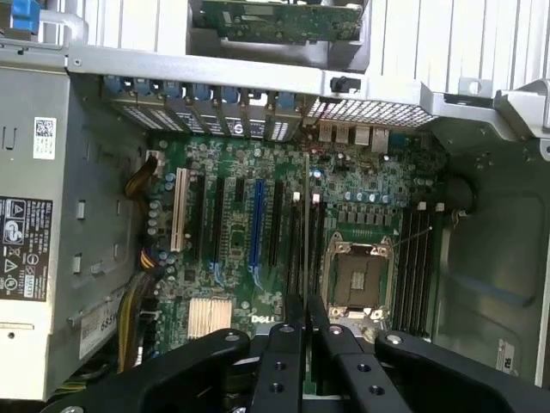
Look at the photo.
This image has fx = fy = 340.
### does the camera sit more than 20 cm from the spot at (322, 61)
Yep.

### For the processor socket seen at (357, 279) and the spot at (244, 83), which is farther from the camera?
The processor socket seen at (357, 279).

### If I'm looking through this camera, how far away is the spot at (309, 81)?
21.6 cm.

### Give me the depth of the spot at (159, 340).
36.3 cm.

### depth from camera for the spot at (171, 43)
37.5 cm.

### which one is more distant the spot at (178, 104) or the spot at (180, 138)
The spot at (180, 138).

